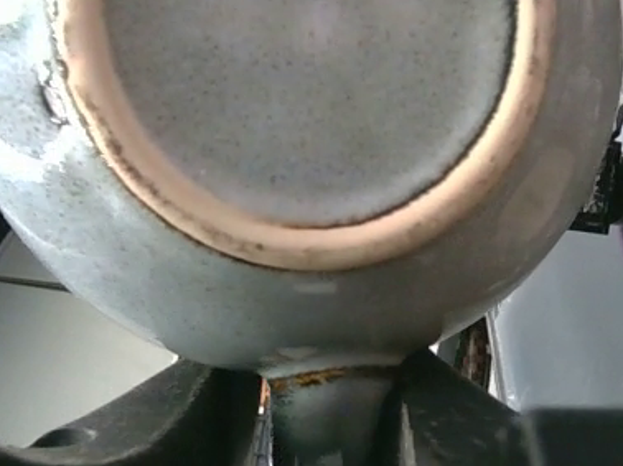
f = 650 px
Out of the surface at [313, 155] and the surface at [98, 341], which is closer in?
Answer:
The surface at [313, 155].
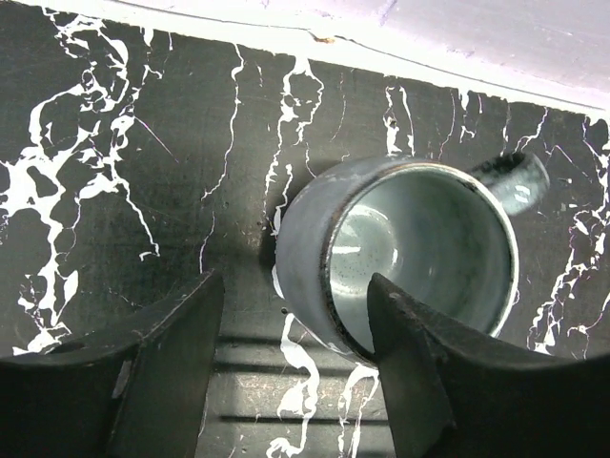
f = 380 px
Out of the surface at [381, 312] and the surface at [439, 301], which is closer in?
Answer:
The surface at [381, 312].
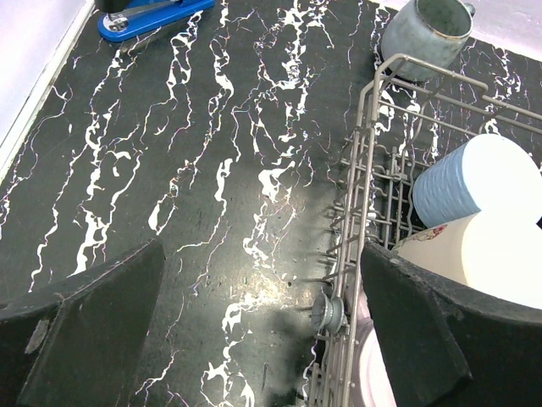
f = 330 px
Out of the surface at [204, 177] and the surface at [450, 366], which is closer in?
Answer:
The surface at [450, 366].
